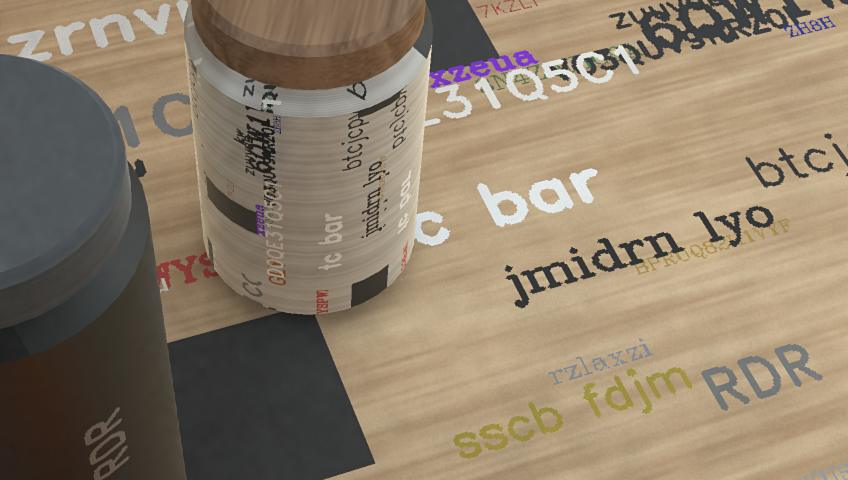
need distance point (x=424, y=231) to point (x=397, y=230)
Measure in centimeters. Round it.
4 cm

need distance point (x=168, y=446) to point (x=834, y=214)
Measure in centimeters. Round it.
23 cm

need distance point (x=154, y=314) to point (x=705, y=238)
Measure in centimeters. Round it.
21 cm

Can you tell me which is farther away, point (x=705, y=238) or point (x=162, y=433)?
point (x=705, y=238)

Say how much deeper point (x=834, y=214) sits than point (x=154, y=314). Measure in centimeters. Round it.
16 cm

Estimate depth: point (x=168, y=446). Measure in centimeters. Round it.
33 cm

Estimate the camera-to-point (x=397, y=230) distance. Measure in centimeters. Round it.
41 cm

